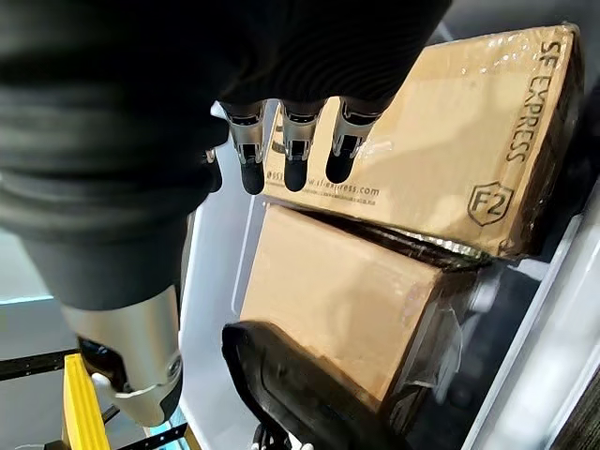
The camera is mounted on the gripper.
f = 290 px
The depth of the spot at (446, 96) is 20.7 cm.
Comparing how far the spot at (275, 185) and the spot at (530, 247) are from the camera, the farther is the spot at (275, 185).
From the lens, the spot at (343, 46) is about 7.0 cm away.
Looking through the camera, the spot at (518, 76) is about 18.0 cm away.
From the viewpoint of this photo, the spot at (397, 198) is 22.5 cm away.
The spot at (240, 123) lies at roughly 13.0 cm from the camera.
